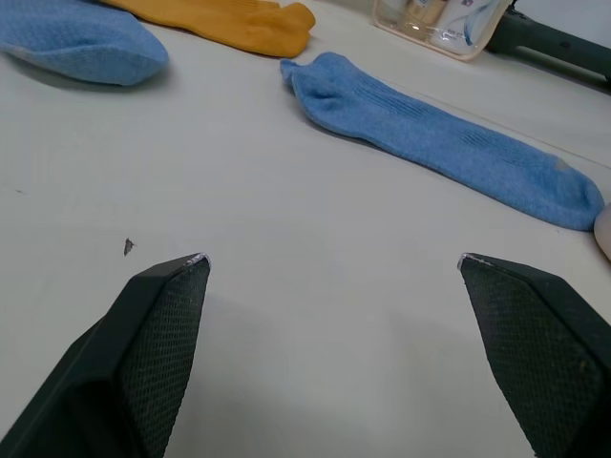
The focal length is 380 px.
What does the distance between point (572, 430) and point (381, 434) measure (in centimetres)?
5.3

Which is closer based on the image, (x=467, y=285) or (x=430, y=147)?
(x=467, y=285)

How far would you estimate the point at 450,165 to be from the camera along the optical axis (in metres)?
0.216

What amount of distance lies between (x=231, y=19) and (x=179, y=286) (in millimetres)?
258

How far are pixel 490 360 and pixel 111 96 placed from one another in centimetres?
18.9

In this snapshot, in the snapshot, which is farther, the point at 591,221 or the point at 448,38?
the point at 448,38

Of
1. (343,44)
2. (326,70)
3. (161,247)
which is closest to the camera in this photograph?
(161,247)

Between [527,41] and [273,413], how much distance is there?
1.526 ft

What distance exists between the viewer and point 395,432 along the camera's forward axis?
10.3 centimetres

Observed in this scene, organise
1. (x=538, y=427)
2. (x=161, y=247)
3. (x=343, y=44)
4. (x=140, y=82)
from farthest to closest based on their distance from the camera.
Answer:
(x=343, y=44), (x=140, y=82), (x=161, y=247), (x=538, y=427)

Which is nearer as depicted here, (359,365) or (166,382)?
(166,382)

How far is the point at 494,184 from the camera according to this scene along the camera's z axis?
21.3 cm

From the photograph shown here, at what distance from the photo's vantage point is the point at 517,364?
0.075 meters

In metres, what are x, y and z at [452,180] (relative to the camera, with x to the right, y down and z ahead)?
(0.083, -0.028, 0.212)

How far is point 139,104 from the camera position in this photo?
0.179 meters

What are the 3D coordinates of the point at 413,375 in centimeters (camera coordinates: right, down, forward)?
(3.3, 4.5, 11.5)

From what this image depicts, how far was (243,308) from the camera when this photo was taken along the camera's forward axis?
119mm

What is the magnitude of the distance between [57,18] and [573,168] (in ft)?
1.071

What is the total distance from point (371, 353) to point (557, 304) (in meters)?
0.064

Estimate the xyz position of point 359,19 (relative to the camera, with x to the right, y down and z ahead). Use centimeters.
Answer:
(5.4, -21.5, 37.7)

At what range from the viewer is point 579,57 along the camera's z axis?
40.8 centimetres

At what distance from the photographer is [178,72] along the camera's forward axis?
20.9 centimetres

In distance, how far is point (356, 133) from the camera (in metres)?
0.209
